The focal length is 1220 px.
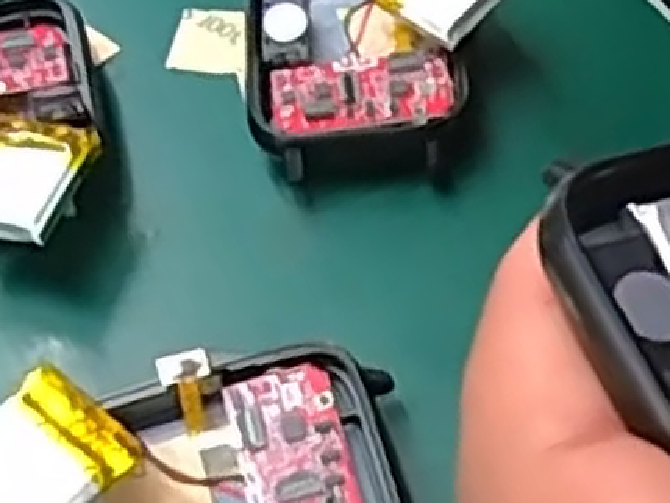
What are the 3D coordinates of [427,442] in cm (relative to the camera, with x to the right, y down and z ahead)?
(1.3, 2.7, 17.4)

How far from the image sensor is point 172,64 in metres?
0.219

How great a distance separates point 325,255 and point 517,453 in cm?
9.8

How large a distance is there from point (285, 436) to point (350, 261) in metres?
0.036

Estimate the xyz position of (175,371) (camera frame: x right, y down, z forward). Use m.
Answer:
(-0.022, 0.016, 0.171)

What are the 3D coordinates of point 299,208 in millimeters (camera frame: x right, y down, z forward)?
(-6, -7, 200)

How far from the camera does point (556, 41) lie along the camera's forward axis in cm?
21.8

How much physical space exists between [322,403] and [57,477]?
0.036 m

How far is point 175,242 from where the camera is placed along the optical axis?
0.650ft

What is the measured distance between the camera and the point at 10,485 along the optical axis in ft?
0.519

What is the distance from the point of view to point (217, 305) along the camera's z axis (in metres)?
0.191

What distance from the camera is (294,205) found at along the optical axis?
200 millimetres

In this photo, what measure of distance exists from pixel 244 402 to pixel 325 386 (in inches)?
0.45

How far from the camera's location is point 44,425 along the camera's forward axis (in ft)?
0.534

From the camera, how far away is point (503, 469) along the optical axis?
0.100 m

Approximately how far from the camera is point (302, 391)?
0.171 metres
